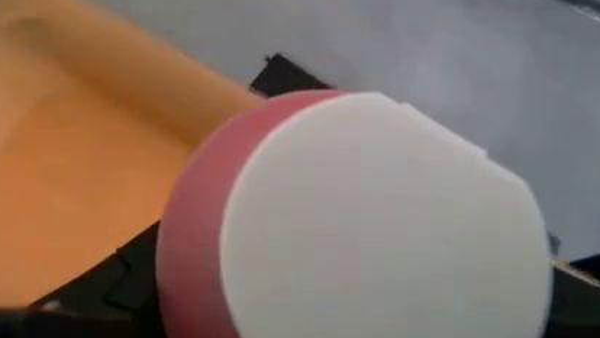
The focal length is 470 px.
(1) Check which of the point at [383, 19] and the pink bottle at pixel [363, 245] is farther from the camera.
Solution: the point at [383, 19]
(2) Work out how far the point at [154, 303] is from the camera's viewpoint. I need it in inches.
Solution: about 2.5 inches
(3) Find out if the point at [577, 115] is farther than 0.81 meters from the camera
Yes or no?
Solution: yes
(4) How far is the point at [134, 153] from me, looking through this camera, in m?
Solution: about 0.216 meters
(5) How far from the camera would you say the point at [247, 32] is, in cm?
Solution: about 122.7 centimeters
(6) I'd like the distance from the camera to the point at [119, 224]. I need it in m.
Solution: about 0.205 meters
